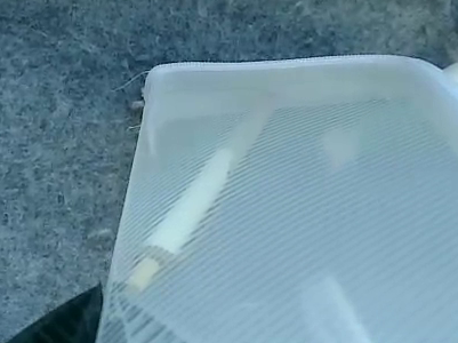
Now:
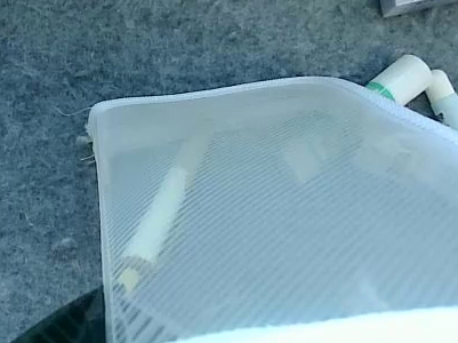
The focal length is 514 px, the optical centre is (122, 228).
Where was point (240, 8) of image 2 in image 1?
[321, 12]
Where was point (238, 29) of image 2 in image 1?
[315, 35]
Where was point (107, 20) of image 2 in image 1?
[179, 3]
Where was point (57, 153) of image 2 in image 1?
[106, 139]
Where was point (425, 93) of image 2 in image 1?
out of view
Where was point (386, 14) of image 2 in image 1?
out of view
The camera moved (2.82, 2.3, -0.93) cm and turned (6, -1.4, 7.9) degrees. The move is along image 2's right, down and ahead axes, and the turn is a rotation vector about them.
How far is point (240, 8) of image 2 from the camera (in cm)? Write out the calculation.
In image 1: (321, 12)
Lens distortion: small
Without the rotation = (321, 12) rotated by (-6, 1.4, -7.9) degrees = (300, 46)
Disparity in x = 300 − 240 = 60 px
Pixels from centre = 300 − 122 = 178 px
Depth = (focal length × move right − pixels from centre × move ahead) ÷ disparity = (514 × 2.82 − 178 × (-0.93)) ÷ 60 = (1449.48 − (-165.54)) ÷ 60 = 1615.02 ÷ 60 = 26.9 cm
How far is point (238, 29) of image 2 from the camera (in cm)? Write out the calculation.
In image 1: (315, 35)
Lens distortion: small
Without the rotation = (315, 35) rotated by (-6, 1.4, -7.9) degrees = (298, 68)
Disparity in x = 298 − 238 = 60 px
Pixels from centre = 298 − 122 = 176 px
Depth = (focal length × move right − pixels from centre × move ahead) ÷ disparity = (514 × 2.82 − 176 × (-0.93)) ÷ 60 = (1449.48 − (-163.68)) ÷ 60 = 1613.16 ÷ 60 = 26.9 cm
